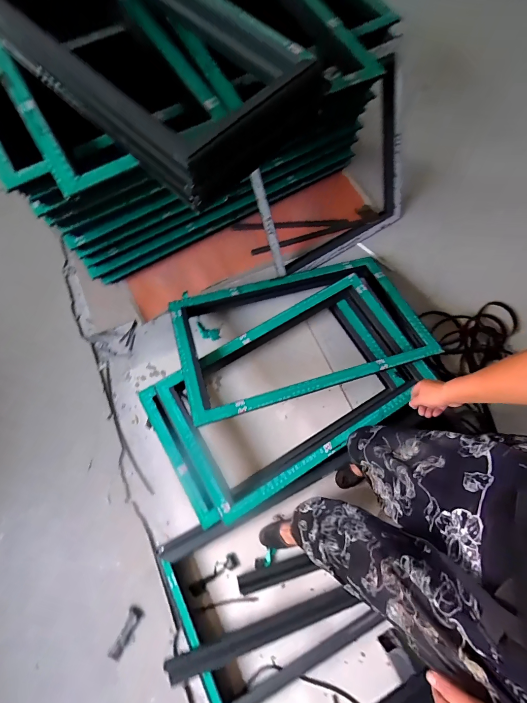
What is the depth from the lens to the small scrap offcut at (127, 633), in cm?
109.8
